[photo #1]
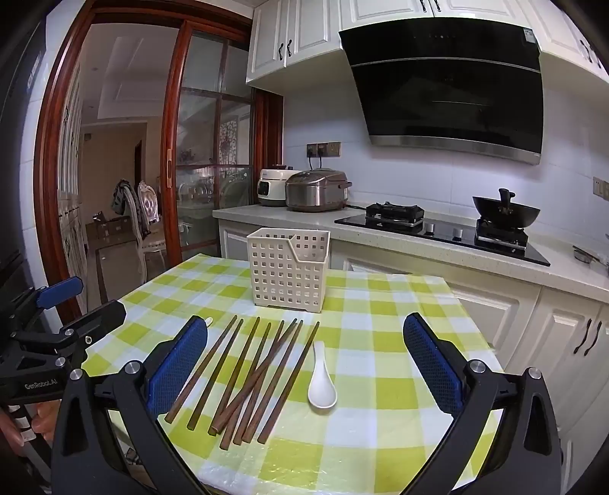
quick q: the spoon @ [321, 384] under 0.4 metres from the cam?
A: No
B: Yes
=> B
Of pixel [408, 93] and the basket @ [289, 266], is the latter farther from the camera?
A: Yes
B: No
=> B
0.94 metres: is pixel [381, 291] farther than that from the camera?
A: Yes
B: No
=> B
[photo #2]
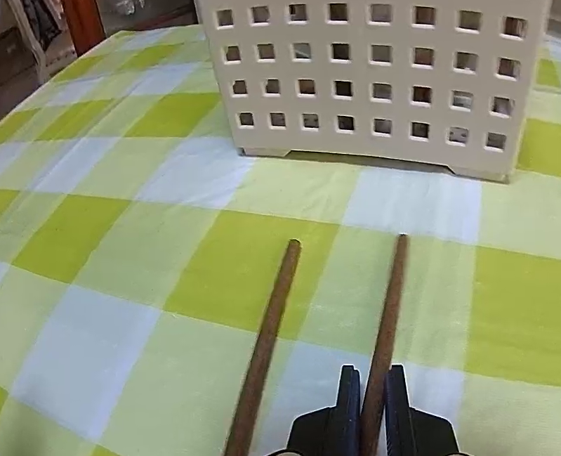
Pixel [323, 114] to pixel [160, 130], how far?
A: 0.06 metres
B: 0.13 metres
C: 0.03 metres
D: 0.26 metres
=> B
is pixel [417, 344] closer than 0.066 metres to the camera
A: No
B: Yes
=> A
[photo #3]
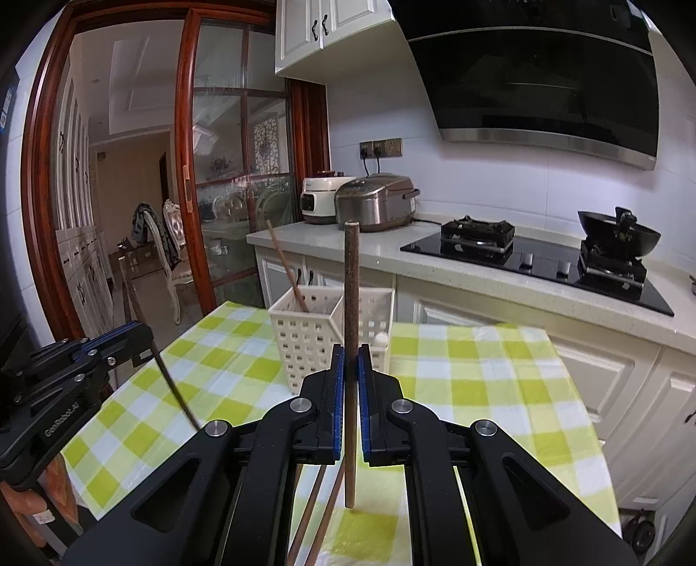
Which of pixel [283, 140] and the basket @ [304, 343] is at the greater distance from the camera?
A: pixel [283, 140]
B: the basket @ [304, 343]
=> A
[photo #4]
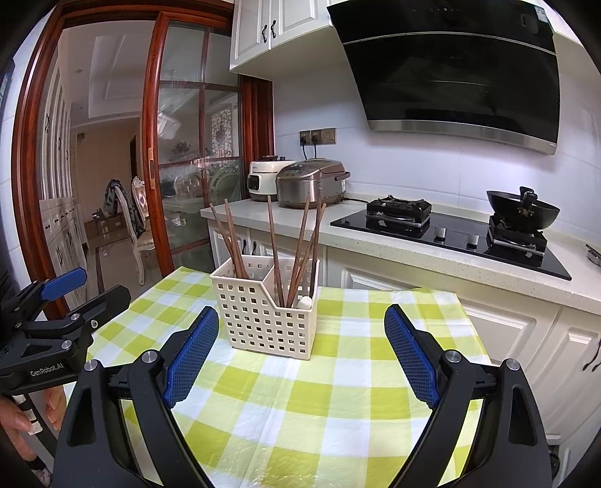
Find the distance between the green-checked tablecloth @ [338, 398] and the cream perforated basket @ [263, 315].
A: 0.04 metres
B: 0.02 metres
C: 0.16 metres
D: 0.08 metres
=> C
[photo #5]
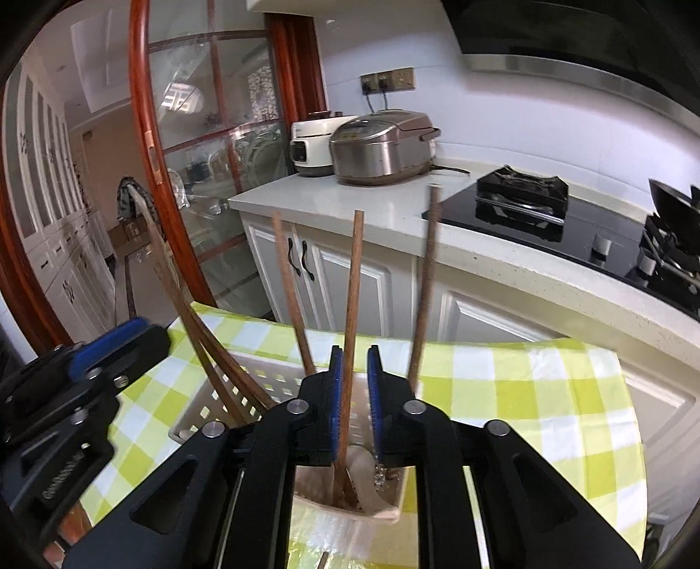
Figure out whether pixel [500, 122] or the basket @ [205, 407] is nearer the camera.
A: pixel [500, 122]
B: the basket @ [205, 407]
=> B
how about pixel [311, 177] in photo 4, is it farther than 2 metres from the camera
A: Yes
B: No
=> B
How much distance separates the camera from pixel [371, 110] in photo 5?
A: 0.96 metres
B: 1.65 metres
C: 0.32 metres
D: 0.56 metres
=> A
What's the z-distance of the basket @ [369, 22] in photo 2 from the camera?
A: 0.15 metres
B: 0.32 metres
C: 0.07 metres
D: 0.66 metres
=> A
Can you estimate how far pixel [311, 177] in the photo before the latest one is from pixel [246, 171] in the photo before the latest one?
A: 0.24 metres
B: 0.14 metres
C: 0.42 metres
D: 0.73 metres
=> D
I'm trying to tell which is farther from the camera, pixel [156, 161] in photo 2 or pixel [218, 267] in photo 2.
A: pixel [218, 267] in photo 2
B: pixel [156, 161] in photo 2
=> B
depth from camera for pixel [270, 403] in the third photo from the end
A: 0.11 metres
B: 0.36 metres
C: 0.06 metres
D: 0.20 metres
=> B
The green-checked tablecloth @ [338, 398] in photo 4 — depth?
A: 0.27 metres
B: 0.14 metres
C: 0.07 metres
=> A
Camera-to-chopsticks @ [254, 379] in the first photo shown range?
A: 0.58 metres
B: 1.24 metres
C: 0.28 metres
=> C
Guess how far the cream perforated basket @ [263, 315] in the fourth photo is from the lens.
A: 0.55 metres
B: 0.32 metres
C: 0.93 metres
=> B
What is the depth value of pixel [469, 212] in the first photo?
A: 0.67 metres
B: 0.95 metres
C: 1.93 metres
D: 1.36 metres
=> B
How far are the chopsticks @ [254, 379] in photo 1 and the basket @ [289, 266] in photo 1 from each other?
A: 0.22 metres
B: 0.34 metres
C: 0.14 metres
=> A
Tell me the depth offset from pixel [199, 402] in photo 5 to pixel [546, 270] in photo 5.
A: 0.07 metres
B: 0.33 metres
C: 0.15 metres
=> C
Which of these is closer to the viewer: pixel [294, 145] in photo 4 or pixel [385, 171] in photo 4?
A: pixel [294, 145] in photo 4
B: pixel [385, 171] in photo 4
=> B
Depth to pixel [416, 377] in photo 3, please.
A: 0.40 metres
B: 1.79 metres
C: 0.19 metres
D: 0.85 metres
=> A
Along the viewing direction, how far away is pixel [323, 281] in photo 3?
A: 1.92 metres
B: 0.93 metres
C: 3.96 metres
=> B
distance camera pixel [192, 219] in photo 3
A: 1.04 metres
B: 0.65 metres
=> A
